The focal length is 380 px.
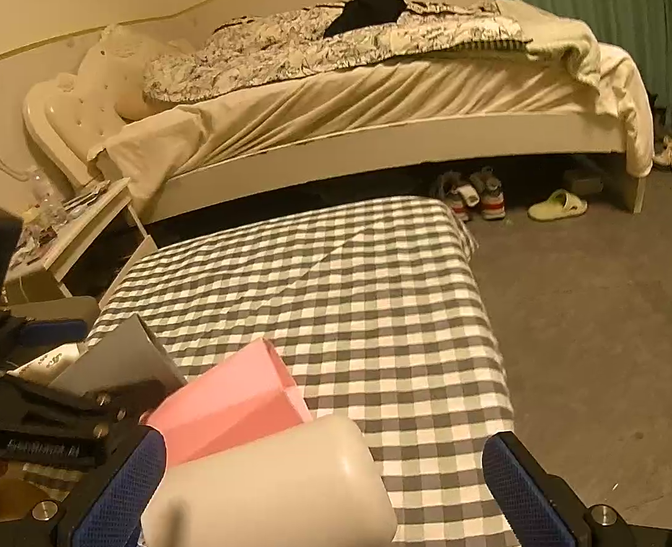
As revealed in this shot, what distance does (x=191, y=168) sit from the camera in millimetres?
1175

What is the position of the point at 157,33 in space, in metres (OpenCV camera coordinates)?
(-1.096, -1.563, 1.884)

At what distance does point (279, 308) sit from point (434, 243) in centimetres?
14.8

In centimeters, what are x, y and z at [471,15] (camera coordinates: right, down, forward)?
(60.6, -118.5, 135.9)

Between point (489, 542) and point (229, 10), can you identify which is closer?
point (489, 542)

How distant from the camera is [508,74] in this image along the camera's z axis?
3.035 feet

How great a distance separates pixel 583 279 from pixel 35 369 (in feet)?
3.856

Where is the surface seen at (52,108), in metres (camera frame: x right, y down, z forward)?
(-1.033, -0.656, 1.036)

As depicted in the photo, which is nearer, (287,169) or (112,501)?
(112,501)

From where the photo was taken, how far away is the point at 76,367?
21.5 centimetres

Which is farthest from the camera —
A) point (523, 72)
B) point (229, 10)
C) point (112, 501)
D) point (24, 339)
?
point (229, 10)

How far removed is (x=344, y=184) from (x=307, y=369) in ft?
4.411

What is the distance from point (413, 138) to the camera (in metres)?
1.059

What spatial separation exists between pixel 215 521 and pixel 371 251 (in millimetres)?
264

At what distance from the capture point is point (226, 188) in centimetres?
119.6

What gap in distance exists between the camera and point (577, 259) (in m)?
0.992

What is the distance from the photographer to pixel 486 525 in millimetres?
147

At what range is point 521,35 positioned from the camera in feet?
2.703

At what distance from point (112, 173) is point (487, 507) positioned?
146.7cm

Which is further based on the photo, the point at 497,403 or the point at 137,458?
the point at 497,403

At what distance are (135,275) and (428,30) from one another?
101.3 centimetres

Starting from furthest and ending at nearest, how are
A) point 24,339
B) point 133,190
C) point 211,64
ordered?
1. point 211,64
2. point 133,190
3. point 24,339

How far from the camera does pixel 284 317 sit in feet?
0.996
